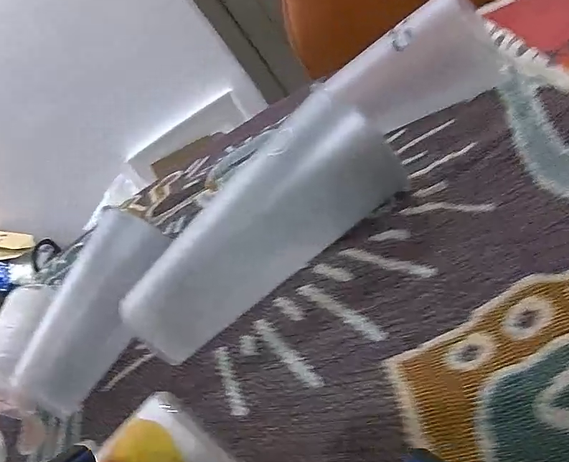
Operator: Please tell me the depth of point (x=269, y=64) as seen from the camera. Report lengths in centimeters. Return JSON.
Robot: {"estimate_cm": 175.5}
Operator: Taking depth into account, what's the distance between the cup at (x=259, y=228) and point (x=62, y=117) (centimeters)? Return JSON.
Robot: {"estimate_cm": 171.9}
Operator: How far would I have to move to get from point (x=504, y=90) to point (x=222, y=59) in a straight line (centimeters)? Return JSON.
Robot: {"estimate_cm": 151.7}
Operator: How much farther into the scene does point (x=62, y=117) lie than point (x=492, y=136) (centimeters)? Return JSON.
Robot: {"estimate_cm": 146.8}
Operator: How far is point (x=232, y=347) away from point (x=269, y=64) (centimeters)? Return JSON.
Robot: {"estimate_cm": 157.7}
